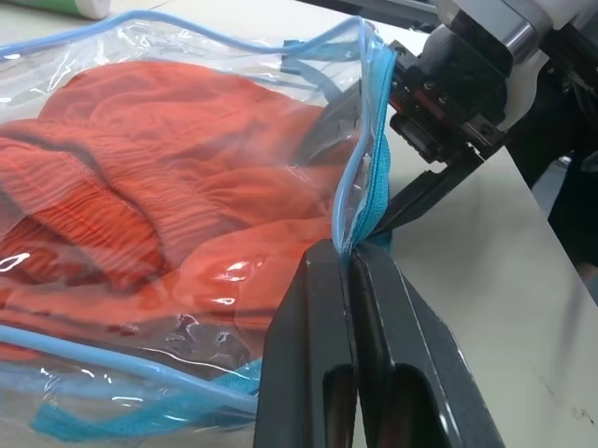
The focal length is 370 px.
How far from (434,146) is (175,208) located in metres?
0.13

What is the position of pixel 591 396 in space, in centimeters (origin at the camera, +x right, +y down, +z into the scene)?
(13.7, 8.0, 17.0)

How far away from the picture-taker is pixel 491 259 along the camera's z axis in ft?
0.75

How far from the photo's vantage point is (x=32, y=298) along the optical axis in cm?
11.6

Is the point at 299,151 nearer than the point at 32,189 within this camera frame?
No

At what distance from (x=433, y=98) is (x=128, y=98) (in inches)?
5.99

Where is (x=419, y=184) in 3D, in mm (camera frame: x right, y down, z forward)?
(62, -21, 189)

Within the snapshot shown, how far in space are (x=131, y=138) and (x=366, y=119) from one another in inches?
4.42

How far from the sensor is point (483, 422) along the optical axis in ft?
0.17

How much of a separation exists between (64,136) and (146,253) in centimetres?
6.9

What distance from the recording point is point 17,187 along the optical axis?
12.9 cm

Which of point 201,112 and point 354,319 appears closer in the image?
point 354,319

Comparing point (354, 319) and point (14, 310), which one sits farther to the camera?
point (14, 310)

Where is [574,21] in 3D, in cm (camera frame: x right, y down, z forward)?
(11.7, -8.7, 15.5)

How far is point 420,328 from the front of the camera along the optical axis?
0.206ft

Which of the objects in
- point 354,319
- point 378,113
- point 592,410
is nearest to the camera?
point 354,319

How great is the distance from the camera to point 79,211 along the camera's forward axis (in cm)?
13.0

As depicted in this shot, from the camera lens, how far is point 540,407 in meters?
0.16

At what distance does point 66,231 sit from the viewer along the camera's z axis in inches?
5.00

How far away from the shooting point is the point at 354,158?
106 mm

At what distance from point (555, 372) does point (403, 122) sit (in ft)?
0.47

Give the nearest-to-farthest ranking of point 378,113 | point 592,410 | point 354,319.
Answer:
point 354,319, point 378,113, point 592,410

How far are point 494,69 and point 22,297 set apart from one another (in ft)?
0.66
